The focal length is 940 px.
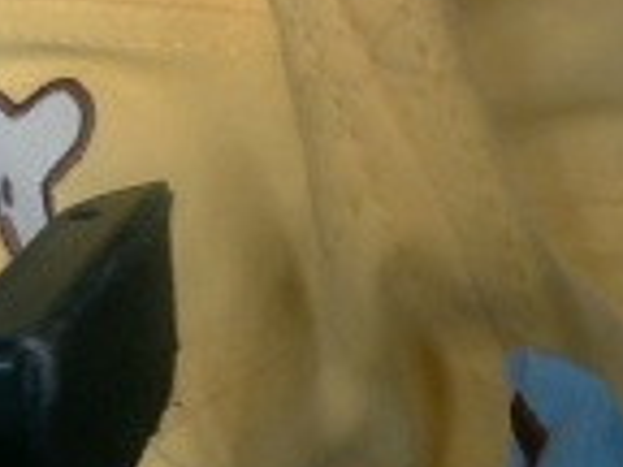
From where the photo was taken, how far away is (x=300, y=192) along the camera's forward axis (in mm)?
128

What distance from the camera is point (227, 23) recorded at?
12.8 cm

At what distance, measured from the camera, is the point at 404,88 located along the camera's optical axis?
4.10 inches

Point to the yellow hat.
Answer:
(330, 79)

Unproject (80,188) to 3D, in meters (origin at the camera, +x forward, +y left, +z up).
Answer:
(0.138, 0.033, 0.007)

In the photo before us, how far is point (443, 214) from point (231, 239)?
0.041 m

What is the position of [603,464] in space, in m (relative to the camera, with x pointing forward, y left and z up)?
(0.083, -0.026, -0.021)

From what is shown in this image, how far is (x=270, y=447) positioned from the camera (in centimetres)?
13.1

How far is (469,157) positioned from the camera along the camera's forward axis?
0.101 meters

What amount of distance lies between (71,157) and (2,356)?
0.074 m

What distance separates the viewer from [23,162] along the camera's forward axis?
14.5cm

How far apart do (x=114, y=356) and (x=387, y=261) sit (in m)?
0.032

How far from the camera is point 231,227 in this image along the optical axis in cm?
12.9

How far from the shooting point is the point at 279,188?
0.422 feet
